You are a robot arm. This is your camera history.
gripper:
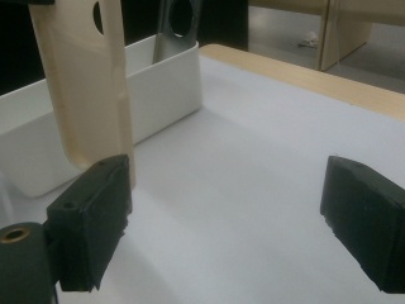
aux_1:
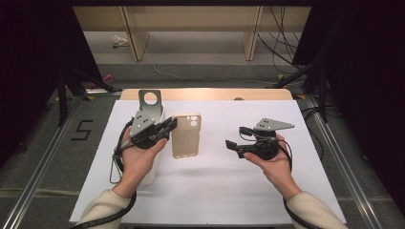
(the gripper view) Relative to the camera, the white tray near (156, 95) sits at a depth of 35 centimetres.
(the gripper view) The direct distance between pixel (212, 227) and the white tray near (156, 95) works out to 18 centimetres.
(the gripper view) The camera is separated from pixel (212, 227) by 26 centimetres.
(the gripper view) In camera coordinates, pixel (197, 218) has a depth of 27 centimetres.
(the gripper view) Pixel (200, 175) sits 31 centimetres from the camera.
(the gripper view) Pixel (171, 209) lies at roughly 28 centimetres from the camera.
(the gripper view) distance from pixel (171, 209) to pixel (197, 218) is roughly 3 centimetres
